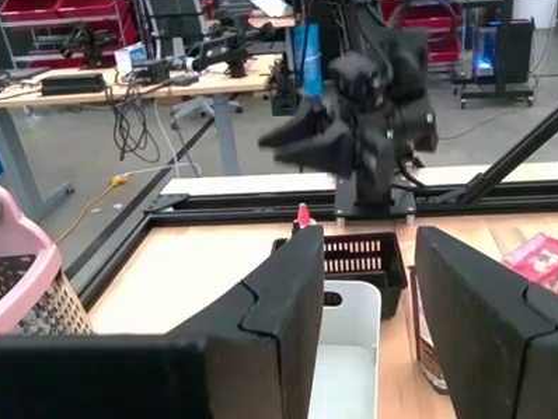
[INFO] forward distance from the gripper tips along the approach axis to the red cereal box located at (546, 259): 0.25 m.
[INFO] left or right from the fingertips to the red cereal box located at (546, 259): Right.
